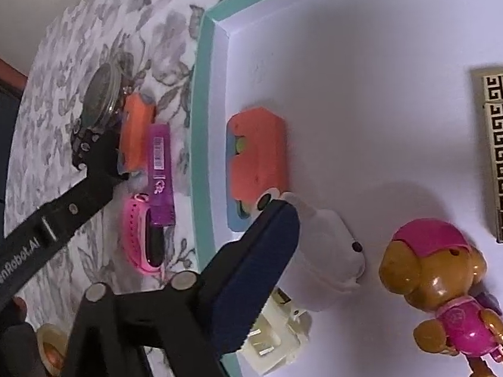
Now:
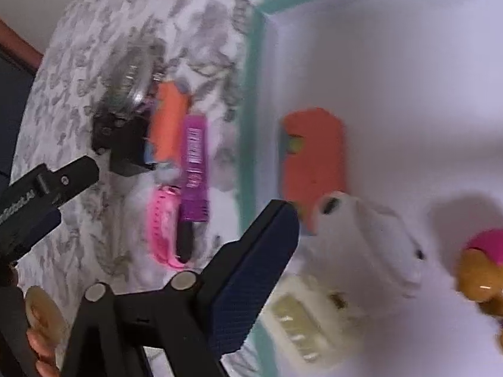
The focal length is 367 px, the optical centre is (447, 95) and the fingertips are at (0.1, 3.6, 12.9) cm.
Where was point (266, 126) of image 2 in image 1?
[216, 129]
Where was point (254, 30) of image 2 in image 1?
[203, 37]
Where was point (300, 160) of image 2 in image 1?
[244, 160]
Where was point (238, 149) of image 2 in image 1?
[191, 153]
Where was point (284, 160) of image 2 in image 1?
[231, 161]
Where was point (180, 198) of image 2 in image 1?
[148, 204]
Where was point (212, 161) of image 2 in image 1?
[176, 166]
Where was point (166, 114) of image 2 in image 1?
[134, 125]
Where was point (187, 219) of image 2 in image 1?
[155, 224]
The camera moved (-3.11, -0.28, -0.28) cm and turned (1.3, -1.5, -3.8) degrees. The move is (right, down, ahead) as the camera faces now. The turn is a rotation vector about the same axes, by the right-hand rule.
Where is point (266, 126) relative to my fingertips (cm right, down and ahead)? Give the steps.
Same point in image 1: (216, 129)
Lens distortion: too large to triangulate
Estimated depth ≈ 21.3 cm
Right of the camera ≈ -11.5 cm
Down from the camera ≈ 1.9 cm
From the fingertips = (right, down, depth) - fingertips = (-11.5, 1.9, 21.3) - (0.1, 3.6, 12.9) = (-11.6, -1.7, 8.4) cm
Between the fingers? no
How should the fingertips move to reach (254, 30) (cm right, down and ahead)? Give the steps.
Same point in image 1: (203, 37)
Lens distortion: too large to triangulate
Estimated depth ≈ 22.2 cm
Right of the camera ≈ -13.1 cm
Down from the camera ≈ -4.4 cm
From the fingertips = (right, down, depth) - fingertips = (-13.1, -4.4, 22.2) - (0.1, 3.6, 12.9) = (-13.2, -8.0, 9.3) cm
Between the fingers? no
